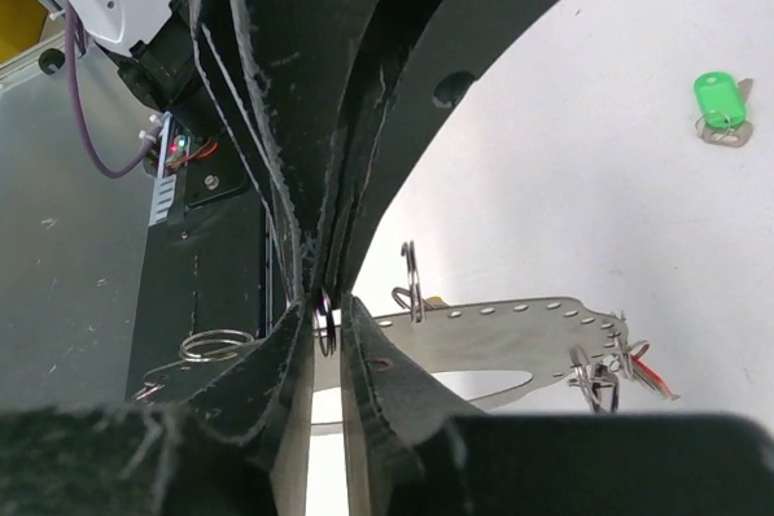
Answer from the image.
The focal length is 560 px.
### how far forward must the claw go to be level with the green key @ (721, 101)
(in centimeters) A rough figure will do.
21 centimeters

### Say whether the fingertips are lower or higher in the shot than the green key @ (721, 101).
lower

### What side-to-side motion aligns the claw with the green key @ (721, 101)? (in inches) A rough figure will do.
right 10 inches

